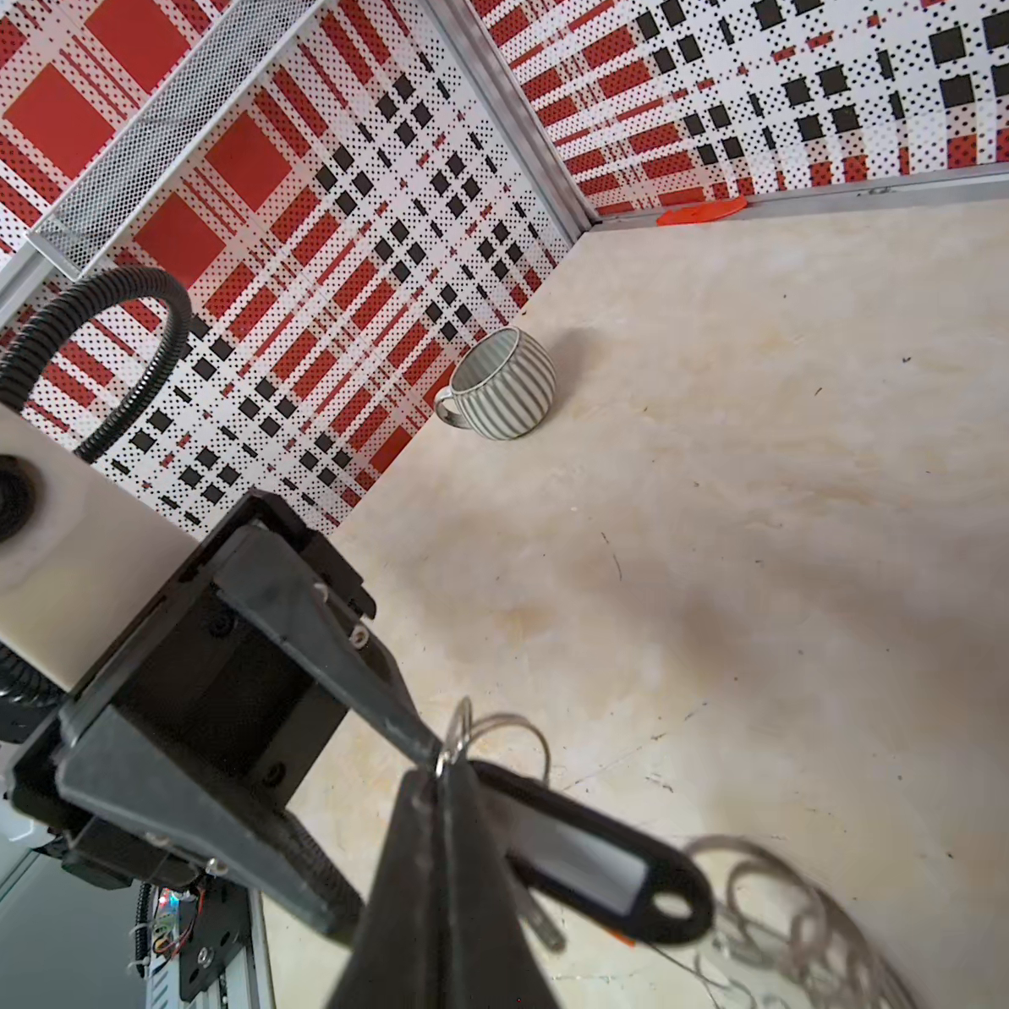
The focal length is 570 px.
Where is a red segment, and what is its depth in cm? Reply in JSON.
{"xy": [57, 118], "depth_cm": 57.0}
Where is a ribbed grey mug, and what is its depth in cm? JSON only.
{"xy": [502, 383], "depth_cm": 53.2}
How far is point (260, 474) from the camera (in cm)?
75.6
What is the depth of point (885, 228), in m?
0.426
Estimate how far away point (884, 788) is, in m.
0.246
